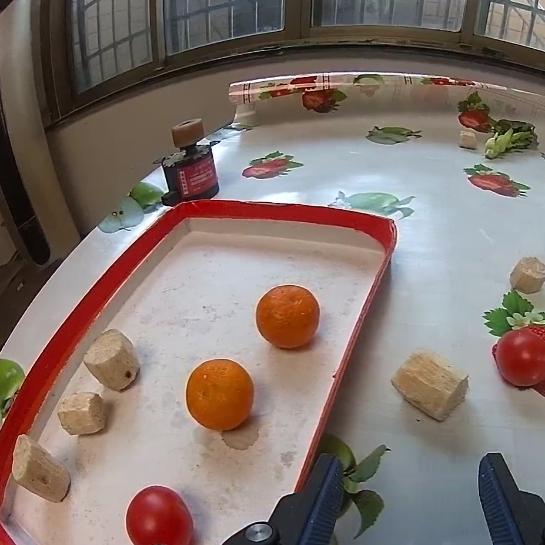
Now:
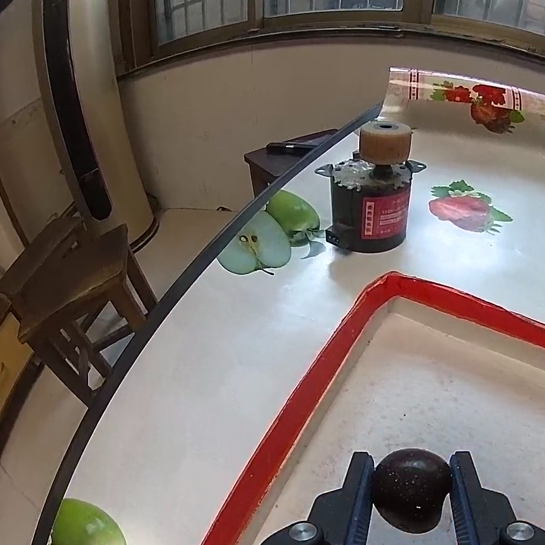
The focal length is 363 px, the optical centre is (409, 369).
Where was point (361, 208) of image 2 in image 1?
[177, 177]
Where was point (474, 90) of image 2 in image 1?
[291, 83]
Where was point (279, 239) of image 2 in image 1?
[137, 211]
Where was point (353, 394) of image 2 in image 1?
[154, 273]
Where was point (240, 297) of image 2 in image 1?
[109, 244]
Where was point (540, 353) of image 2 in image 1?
[271, 224]
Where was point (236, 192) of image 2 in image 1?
hidden
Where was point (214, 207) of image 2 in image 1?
hidden
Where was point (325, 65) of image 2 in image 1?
[221, 91]
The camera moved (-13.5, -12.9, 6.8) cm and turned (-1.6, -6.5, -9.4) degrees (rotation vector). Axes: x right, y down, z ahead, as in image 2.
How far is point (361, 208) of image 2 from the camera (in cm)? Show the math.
Same point in image 1: (177, 177)
Lens distortion: too large to triangulate
Estimated depth ~ 22.4 cm
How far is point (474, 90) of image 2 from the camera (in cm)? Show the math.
Same point in image 1: (291, 83)
Lens distortion: too large to triangulate
Estimated depth ~ 33.0 cm
